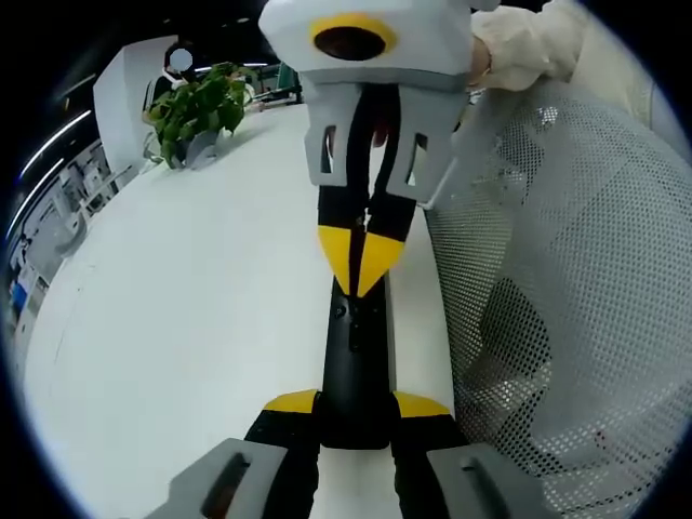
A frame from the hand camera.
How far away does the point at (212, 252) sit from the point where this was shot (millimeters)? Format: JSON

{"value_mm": 203}

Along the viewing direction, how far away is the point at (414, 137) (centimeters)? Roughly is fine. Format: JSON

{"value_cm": 9}

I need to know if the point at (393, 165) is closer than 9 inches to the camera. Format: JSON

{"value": true}

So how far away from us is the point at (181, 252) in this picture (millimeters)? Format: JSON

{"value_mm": 206}

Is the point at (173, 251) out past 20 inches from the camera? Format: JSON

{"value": false}

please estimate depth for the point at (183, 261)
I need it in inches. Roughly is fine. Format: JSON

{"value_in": 8}

